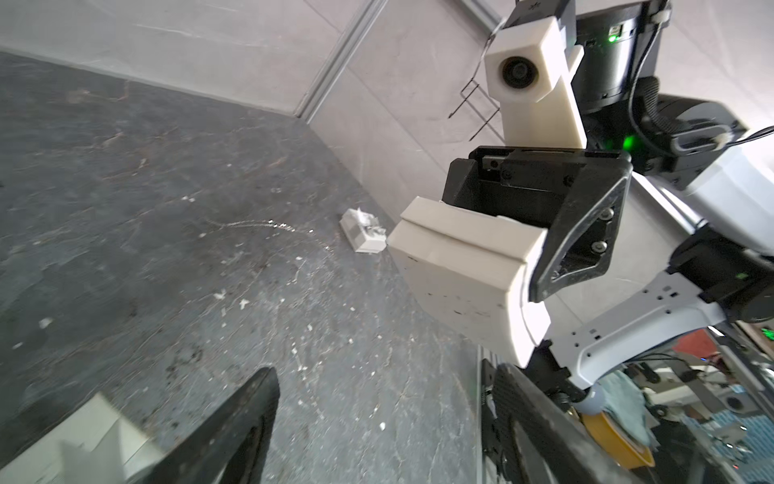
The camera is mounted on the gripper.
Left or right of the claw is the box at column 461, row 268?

Going by the photo, right.

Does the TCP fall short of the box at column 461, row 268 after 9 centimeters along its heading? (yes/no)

no

